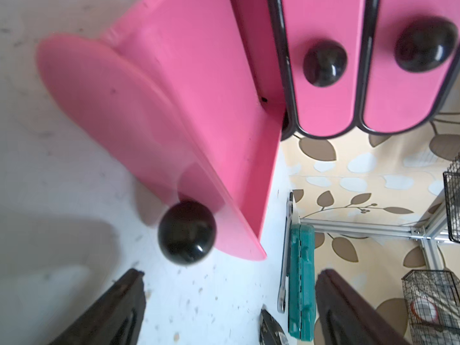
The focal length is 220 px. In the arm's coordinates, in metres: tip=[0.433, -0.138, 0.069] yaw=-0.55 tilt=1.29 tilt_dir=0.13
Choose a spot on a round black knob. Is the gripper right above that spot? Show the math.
Round black knob: pixel (326, 56)
Spot straight below the gripper: (181, 272)
Gap right in the picture ≈ 0.054 m
Gap up in the picture ≈ 0.123 m
Picture right, in the arm's axes = (cos(yaw), sin(yaw)) = (cos(-0.55), sin(-0.55)) = (0.853, -0.523)
Picture up, in the arm's axes = (-sin(yaw), cos(yaw)) = (0.523, 0.853)
Move = gap right · picture right + gap up · picture up = 0.054 · (0.853, -0.523) + 0.123 · (0.523, 0.853) = (0.110, 0.077) m
Goal = tip + move = (0.433, -0.138) + (0.110, 0.077) = (0.543, -0.061) m
Length of the move = √(0.110² + 0.077²) = 0.134 m
Lined up (within 0.02 m)? 0.134 ≥ 0.02, so no
